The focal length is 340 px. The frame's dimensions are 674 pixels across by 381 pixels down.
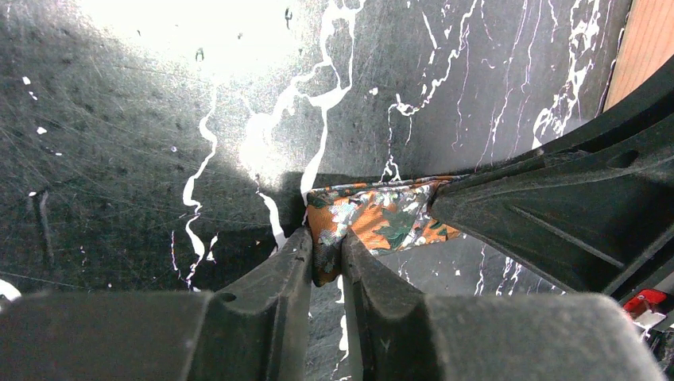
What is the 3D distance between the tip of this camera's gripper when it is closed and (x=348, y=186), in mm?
25

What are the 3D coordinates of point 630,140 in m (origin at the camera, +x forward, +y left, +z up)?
(0.123, -0.109, 0.019)

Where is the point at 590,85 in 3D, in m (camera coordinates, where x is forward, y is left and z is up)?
(0.274, -0.210, 0.088)

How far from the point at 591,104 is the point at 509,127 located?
126 millimetres

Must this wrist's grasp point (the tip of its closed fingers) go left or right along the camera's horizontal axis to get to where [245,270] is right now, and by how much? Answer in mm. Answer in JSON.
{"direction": "left", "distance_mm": 32}

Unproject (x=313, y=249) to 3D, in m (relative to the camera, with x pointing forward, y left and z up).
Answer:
(0.134, 0.007, -0.022)

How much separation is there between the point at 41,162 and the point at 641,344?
0.407ft

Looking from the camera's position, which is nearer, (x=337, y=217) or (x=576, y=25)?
(x=337, y=217)

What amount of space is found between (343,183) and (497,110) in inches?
4.68

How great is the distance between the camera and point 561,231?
0.143 meters

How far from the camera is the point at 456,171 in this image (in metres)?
0.202

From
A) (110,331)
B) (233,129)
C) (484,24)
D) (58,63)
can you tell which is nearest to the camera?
(110,331)

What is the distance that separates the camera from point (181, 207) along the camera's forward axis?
0.117 metres

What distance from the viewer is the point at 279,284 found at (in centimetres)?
8.4

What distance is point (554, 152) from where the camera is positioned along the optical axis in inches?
5.96

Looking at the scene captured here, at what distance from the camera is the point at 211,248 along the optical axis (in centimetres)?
12.7

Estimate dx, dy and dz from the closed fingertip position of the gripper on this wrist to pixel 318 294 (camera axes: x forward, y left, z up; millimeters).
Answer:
(18, 4, -31)

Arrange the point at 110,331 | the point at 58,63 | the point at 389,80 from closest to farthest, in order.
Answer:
the point at 110,331
the point at 58,63
the point at 389,80

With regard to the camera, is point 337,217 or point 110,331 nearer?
point 110,331

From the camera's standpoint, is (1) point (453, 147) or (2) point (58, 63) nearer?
(2) point (58, 63)

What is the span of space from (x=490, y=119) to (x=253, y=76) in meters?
0.152

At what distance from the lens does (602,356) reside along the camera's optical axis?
30 mm

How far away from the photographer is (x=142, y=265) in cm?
11.5

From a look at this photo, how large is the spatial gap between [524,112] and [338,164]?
0.153 metres

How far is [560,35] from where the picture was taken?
8.82 inches

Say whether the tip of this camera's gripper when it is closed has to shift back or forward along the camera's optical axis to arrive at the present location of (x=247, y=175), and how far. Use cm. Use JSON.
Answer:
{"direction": "back", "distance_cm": 2.2}

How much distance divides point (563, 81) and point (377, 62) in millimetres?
182
